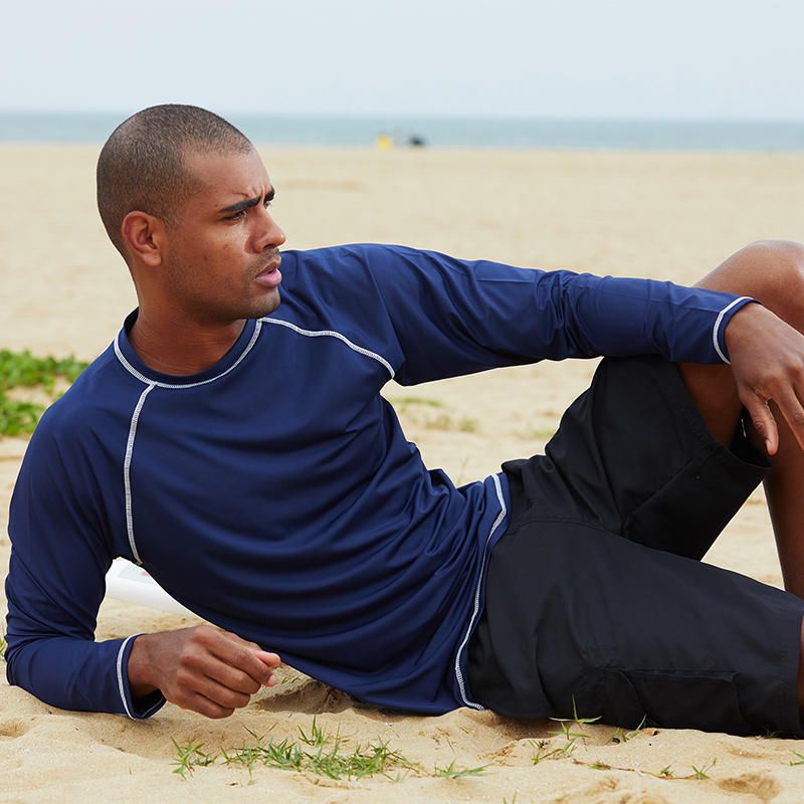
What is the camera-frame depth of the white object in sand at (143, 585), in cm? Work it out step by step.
Edge pixels: (105, 593), (193, 614)
Physical size parallel to the image plane: about 25.4 cm
Size in pixels = sqrt((193 - 105)^2 + (614 - 593)^2) = 90 px
Focal length: about 1240 px
Distance from the camera = focal length * physical size / size in pixels = 1240 * 25.4 / 90 = 350.0 cm
